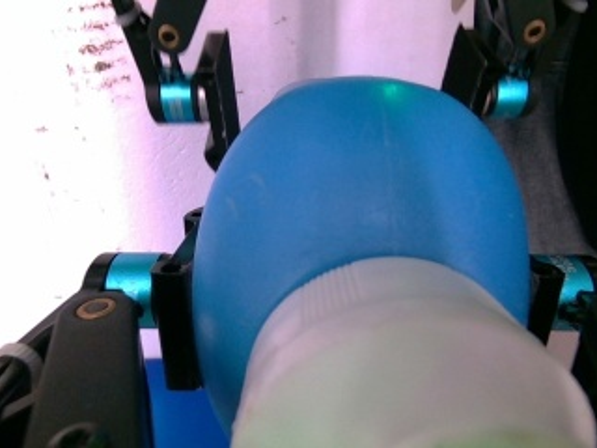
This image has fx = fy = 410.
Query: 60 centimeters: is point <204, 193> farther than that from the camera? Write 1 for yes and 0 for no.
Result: 0
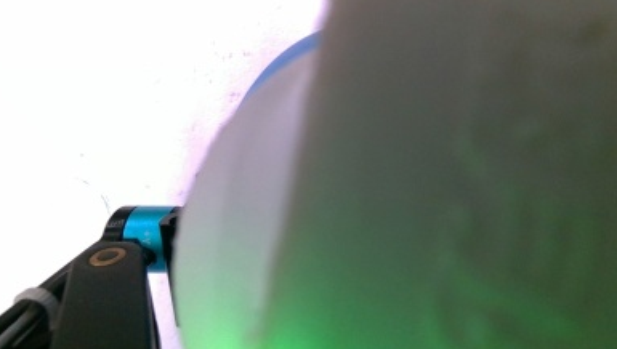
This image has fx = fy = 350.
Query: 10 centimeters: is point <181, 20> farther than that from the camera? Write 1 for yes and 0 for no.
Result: 1
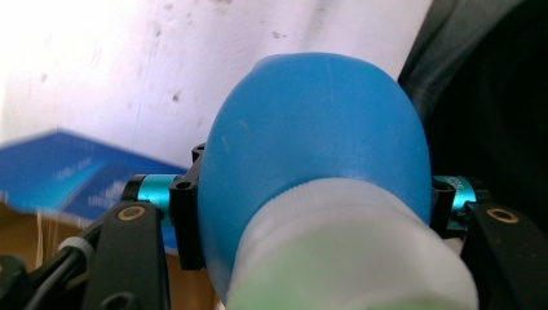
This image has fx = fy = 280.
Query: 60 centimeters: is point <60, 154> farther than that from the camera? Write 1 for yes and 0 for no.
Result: 0
